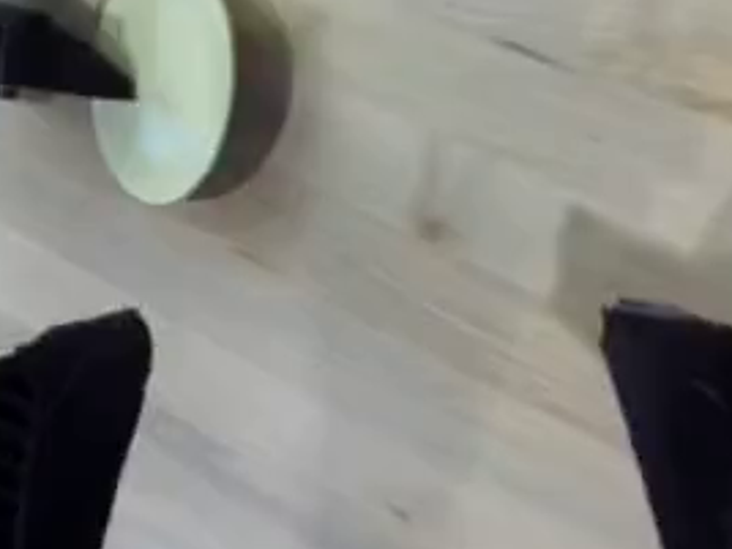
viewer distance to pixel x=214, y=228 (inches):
18.9
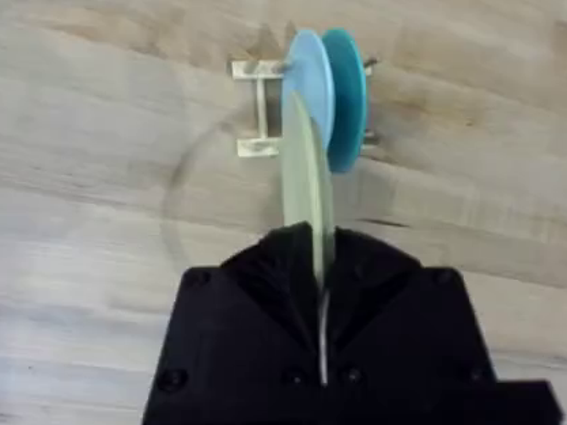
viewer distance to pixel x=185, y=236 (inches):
18.1
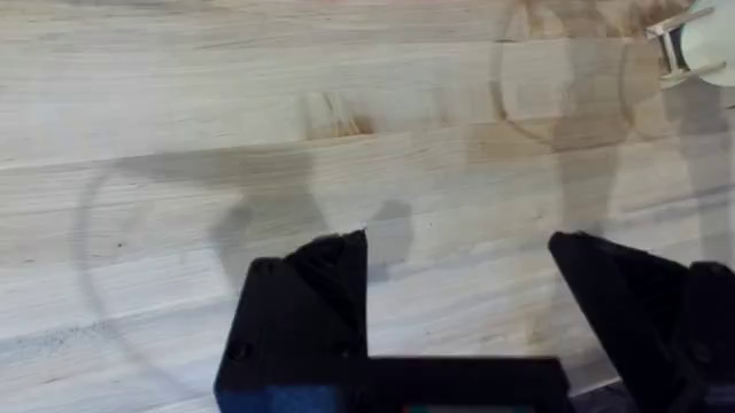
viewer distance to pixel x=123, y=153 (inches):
14.4
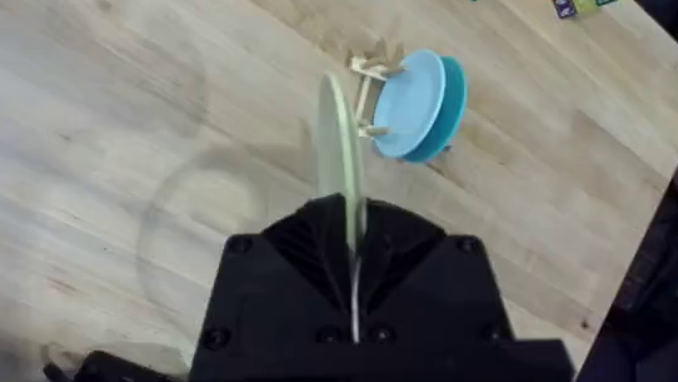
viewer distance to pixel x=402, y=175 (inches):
21.4
